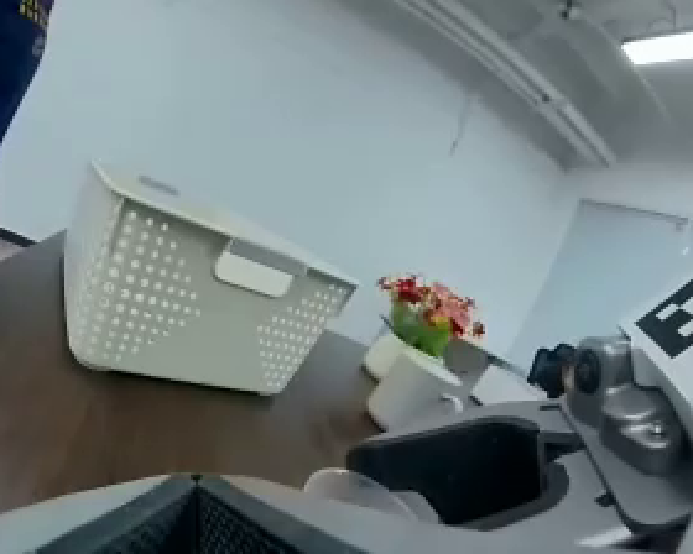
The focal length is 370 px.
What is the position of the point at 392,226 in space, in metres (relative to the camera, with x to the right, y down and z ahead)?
(0.366, -0.398, 3.111)

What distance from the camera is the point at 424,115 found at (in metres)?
3.02

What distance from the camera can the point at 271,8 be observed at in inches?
93.56

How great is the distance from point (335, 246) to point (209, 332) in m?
2.69

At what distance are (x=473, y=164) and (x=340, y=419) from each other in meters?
3.27

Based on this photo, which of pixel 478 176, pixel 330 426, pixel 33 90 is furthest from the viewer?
pixel 478 176

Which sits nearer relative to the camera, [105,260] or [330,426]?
[105,260]

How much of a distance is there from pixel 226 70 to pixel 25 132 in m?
1.50

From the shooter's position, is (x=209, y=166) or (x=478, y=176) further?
(x=478, y=176)

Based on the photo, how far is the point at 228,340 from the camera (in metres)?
0.29

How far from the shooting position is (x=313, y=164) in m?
2.74

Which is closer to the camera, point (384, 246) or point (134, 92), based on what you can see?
point (134, 92)

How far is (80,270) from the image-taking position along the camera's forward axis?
24.5cm

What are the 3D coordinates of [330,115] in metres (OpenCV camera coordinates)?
(-0.066, -1.182, 2.715)

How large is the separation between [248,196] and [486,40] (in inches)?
80.07

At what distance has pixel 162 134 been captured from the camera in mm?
2255

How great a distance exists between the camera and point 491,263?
3.58 metres

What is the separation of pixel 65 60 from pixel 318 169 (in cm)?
197.6

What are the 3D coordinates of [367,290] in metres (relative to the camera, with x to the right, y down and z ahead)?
(0.172, 0.110, 3.168)

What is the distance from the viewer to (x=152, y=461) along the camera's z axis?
0.19 metres

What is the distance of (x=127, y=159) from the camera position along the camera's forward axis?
86.24 inches

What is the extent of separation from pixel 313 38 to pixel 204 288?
113.13 inches

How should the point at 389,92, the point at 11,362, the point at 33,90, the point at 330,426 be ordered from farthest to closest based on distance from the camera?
the point at 389,92
the point at 33,90
the point at 330,426
the point at 11,362
